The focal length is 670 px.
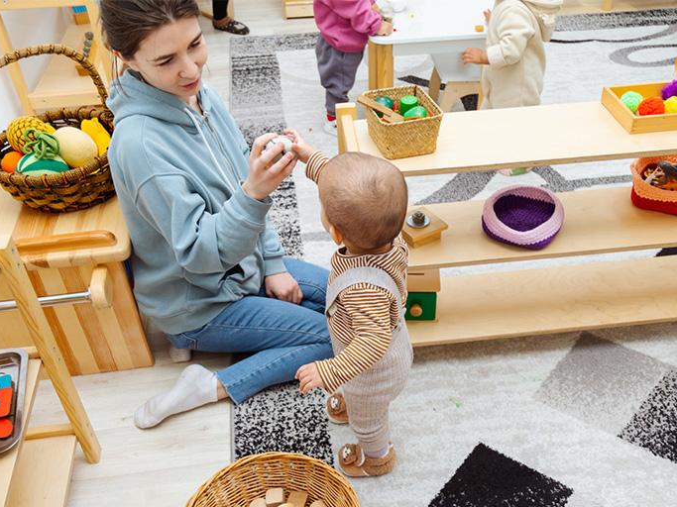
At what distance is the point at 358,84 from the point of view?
3.15 m

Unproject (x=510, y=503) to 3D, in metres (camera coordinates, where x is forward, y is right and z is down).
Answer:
(1.47, 0.38, 0.55)

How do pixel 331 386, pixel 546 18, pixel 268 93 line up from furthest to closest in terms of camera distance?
1. pixel 268 93
2. pixel 546 18
3. pixel 331 386

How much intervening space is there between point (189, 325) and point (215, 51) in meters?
2.32

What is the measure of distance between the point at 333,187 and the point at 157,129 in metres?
0.47

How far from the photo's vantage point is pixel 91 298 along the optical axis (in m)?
1.44

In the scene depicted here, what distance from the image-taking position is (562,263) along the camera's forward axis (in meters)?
2.12

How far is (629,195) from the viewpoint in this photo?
1795 millimetres

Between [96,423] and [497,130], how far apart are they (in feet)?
3.94

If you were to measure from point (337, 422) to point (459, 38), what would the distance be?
4.77 feet

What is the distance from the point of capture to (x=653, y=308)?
182cm

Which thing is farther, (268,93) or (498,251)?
(268,93)

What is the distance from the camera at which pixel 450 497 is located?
1.49 m

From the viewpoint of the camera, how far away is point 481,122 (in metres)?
1.54

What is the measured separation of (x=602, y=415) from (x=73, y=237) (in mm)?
1333

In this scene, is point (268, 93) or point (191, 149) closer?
point (191, 149)

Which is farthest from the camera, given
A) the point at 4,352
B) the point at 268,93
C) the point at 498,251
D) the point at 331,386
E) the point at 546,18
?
the point at 268,93

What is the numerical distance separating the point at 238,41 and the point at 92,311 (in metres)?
2.40

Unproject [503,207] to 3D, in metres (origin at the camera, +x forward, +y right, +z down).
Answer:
(1.75, 0.43, -0.12)

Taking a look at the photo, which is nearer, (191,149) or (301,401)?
(191,149)

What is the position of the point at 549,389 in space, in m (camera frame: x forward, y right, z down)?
(1.72, 0.54, 0.35)

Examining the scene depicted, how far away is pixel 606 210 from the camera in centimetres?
175

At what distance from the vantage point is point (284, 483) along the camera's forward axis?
4.69 ft
